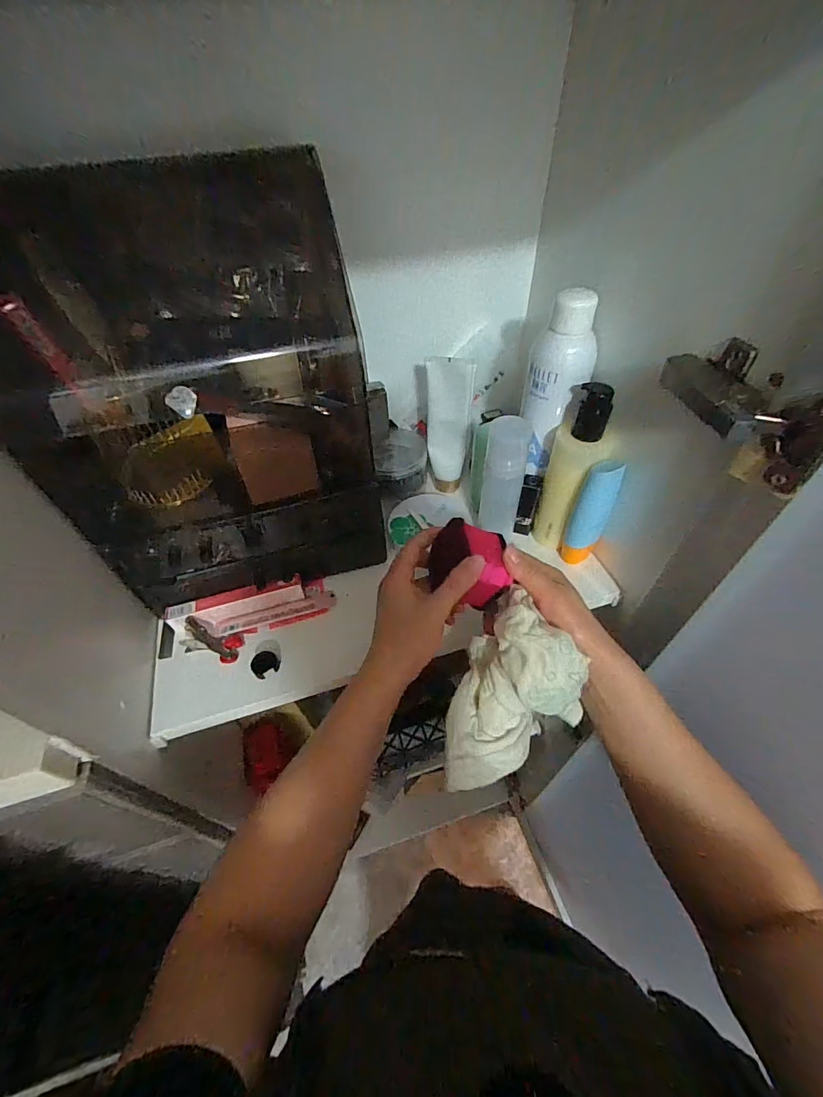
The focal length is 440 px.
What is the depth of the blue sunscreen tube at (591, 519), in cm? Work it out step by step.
Edges: (612, 460), (571, 565)
True size ~ 10.8 cm
Size in the image = sqrt((612 - 571)**2 + (565 - 460)**2) = 113 px
Distance from the camera = focal length * true size / size in the image = 440 * 10.8 / 113 = 42.1 cm
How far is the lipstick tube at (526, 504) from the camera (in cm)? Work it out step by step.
Edges: (535, 475), (522, 534)
True size ~ 6.6 cm
Size in the image = sqrt((535 - 522)**2 + (534 - 475)**2) = 60 px
Distance from the camera = focal length * true size / size in the image = 440 * 6.6 / 60 = 48.4 cm
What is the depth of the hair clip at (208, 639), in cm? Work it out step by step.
Edges: (184, 627), (239, 652)
True size ~ 5.6 cm
Size in the image = sqrt((239 - 184)**2 + (652 - 627)**2) = 60 px
Distance from the camera = focal length * true size / size in the image = 440 * 5.6 / 60 = 41.1 cm
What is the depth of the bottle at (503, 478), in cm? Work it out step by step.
Edges: (512, 415), (493, 531)
True size ~ 12.2 cm
Size in the image = sqrt((512 - 493)**2 + (531 - 415)**2) = 118 px
Distance from the camera = focal length * true size / size in the image = 440 * 12.2 / 118 = 45.5 cm
